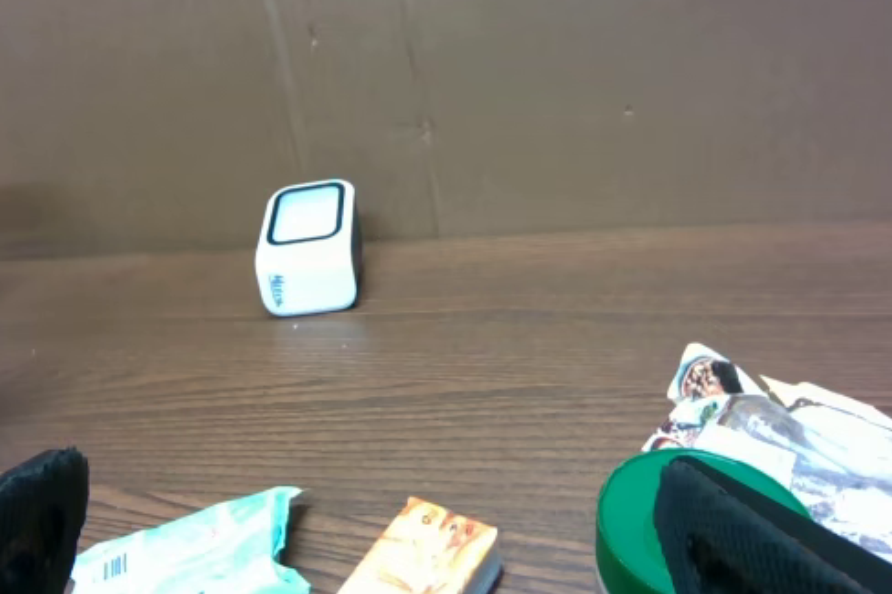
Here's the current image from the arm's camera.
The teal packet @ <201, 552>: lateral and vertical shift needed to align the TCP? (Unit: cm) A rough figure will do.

That's 9 cm left and 18 cm down.

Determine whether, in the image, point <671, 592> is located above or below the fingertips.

Point <671, 592> appears below the fingertips in the image.

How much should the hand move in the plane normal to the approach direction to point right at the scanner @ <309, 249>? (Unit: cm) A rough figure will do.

It's 6 cm left and 14 cm down.

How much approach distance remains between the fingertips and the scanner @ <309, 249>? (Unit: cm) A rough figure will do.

Approximately 42 cm.

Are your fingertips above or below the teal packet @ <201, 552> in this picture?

The fingertips appear above the teal packet @ <201, 552> in the picture.

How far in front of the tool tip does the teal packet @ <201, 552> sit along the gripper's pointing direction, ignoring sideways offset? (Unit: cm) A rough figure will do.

14 cm from the fingertips.

